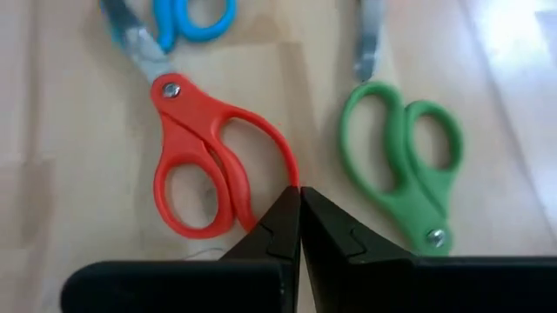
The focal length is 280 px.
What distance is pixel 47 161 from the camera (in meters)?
0.114

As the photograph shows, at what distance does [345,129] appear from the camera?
121 millimetres

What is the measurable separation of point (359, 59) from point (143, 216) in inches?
4.64

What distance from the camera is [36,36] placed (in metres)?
0.127

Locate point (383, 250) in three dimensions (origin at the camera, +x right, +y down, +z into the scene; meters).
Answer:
(0.023, 0.020, 0.061)

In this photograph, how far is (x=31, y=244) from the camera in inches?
4.16

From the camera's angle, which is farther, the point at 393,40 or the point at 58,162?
the point at 393,40

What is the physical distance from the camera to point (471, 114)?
0.133 metres

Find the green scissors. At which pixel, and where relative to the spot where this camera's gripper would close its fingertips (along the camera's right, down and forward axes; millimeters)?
(409, 177), offset (44, -10, 7)

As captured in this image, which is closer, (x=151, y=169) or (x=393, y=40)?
(x=151, y=169)

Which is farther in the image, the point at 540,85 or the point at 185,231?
the point at 540,85

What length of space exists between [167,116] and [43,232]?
6.4 cm

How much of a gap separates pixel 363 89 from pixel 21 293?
0.155 meters

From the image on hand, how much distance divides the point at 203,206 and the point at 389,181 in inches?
3.13

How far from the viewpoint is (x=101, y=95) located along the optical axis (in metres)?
0.123

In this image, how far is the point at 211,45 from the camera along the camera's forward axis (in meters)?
0.132

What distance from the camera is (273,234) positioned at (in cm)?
6.9

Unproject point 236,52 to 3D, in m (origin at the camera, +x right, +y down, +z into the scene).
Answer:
(-0.019, -0.049, 0.132)
